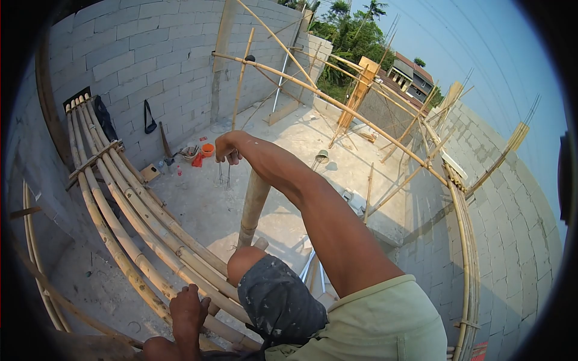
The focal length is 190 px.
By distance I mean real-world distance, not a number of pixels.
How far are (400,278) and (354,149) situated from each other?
190.14 inches

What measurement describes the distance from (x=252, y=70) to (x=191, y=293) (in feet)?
13.886

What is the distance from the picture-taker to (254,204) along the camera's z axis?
19.41 inches

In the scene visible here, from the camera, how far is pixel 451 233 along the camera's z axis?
1840 mm

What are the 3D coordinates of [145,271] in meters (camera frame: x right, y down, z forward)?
(-0.598, 0.384, 0.522)

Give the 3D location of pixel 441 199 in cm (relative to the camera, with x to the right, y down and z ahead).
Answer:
(264.1, 35.0, 241.9)

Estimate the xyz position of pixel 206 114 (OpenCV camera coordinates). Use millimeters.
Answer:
(-1631, -1281, 3234)

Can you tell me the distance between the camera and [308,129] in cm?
457.7

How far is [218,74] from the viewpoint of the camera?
281.3cm

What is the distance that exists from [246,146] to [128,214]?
0.766 m

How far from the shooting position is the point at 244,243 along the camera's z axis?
0.699 meters

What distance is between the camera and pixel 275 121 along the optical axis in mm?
4230

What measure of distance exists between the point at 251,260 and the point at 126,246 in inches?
27.00

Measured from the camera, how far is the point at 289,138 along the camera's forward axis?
4.063 meters

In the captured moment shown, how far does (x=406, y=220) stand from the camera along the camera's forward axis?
3.345 meters

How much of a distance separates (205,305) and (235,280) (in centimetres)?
12.0

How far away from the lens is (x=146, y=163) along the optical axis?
237.1cm
